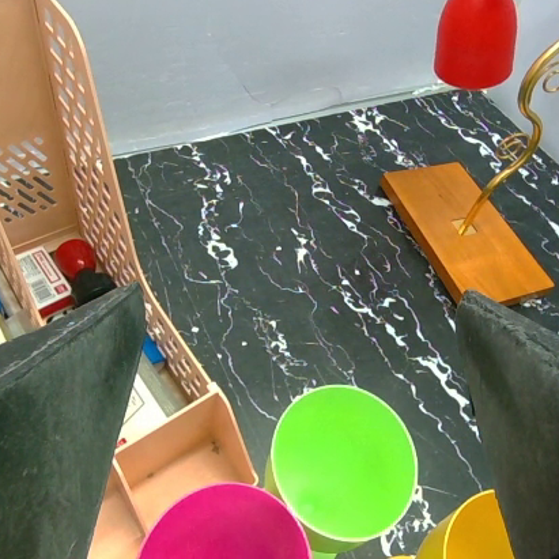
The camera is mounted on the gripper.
The green cup is to the right of the end effector, true? True or false? Answer: True
What's the z-distance of the green cup from the camera? No need to be exact. Answer: The camera is 12 in from the green cup.
